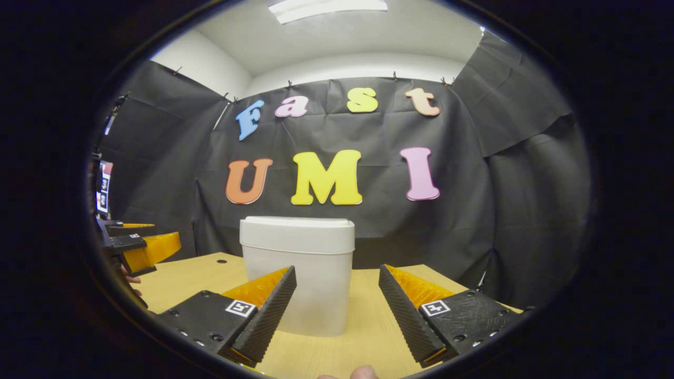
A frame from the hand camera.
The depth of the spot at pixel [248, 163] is 34.6 inches.
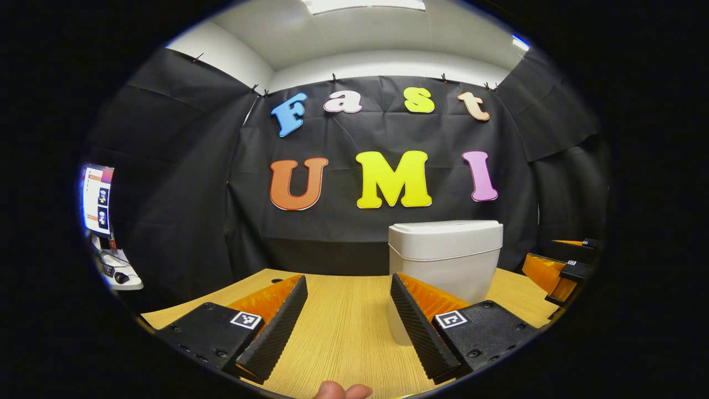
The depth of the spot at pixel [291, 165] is 32.0 inches.
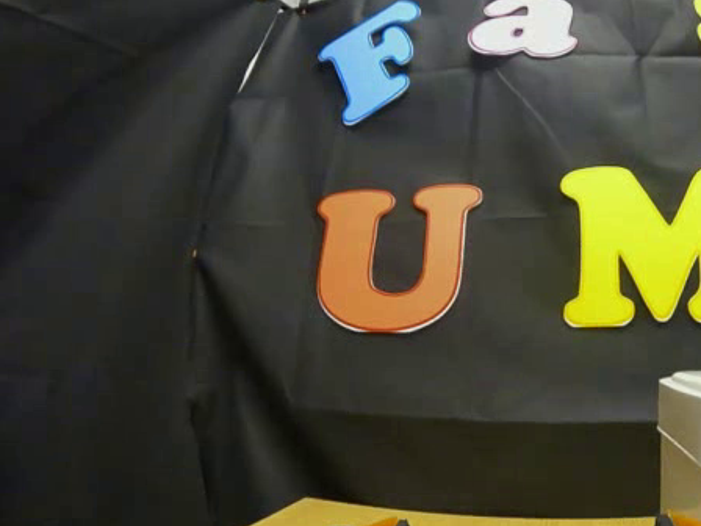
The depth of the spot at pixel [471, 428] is 27.6 inches.
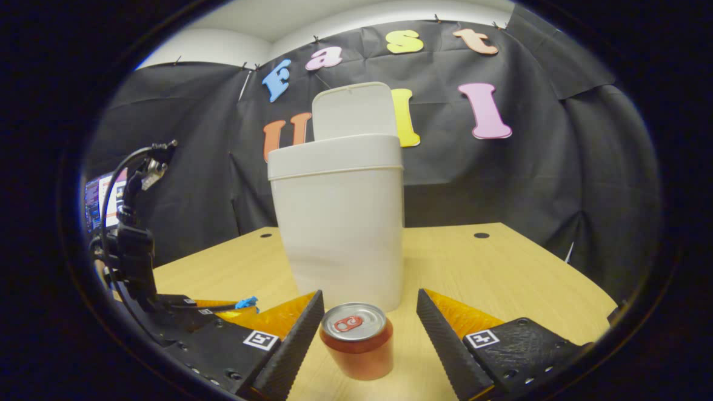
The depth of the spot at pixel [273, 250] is 23.1 inches.
